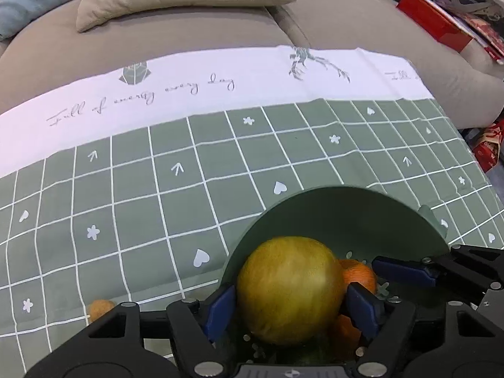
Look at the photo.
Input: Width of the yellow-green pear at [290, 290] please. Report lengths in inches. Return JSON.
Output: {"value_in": 2.2}
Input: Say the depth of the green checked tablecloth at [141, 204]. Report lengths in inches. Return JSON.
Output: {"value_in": 9.3}
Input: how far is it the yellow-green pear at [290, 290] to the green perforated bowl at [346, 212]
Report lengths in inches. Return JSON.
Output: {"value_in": 4.2}
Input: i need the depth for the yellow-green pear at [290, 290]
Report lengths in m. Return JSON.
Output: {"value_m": 0.127}
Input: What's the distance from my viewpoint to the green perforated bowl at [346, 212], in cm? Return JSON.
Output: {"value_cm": 21.5}
